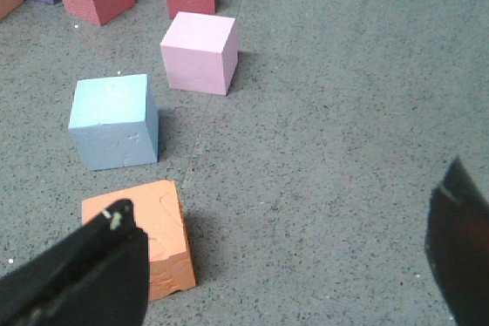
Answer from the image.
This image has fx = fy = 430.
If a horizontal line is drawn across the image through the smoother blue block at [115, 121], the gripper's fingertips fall below it.
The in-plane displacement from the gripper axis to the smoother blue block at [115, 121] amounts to 14 cm left and 6 cm down.
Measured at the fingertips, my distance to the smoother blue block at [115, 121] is 27 cm.
